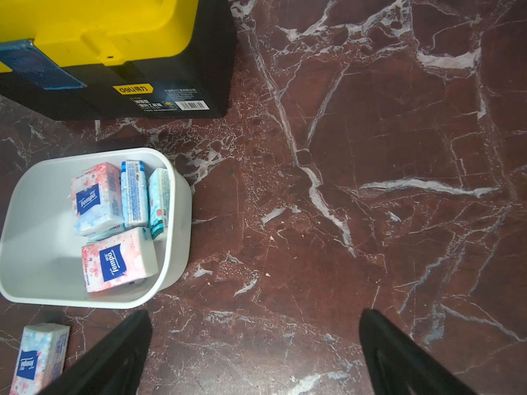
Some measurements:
Prompt: What's the camera depth reading for the white storage box at [38, 258]? A rough figure will do.
Response: 0.31 metres

Prompt: Left or right: where is the white storage box at [38, 258] relative to the jaws?
Response: Left

